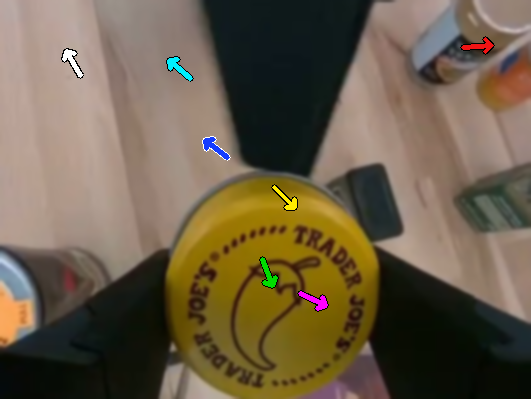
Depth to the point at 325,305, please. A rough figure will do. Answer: 0.09 meters or so.
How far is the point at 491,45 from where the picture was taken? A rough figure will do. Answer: 0.35 meters.
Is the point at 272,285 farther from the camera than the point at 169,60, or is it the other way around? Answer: It's the point at 169,60.
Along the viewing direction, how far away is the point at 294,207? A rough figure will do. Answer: Close to 0.08 meters.
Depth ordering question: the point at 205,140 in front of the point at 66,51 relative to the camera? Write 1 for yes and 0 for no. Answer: 0
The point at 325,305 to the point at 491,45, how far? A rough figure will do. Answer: I get 0.34 meters.
